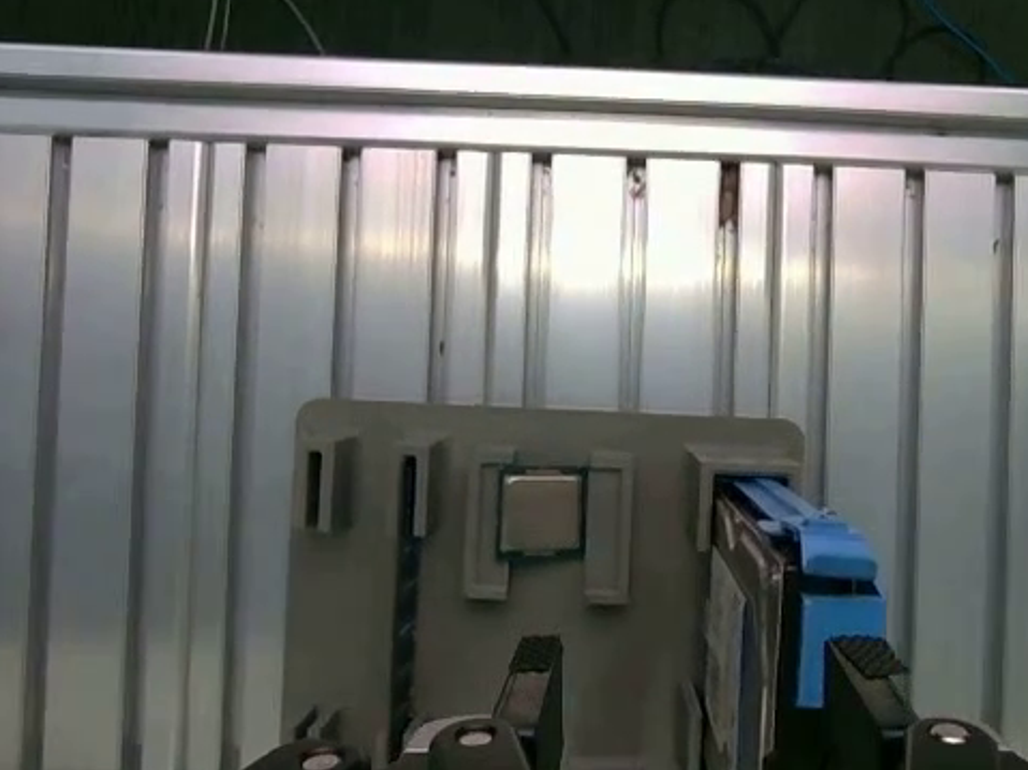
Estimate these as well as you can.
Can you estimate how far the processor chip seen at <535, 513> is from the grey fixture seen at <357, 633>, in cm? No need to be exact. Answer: 9 centimeters
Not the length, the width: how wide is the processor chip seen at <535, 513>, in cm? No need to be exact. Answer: 3 centimeters
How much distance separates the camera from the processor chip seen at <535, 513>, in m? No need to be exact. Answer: 0.34 meters
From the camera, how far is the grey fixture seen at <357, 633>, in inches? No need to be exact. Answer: 13 inches
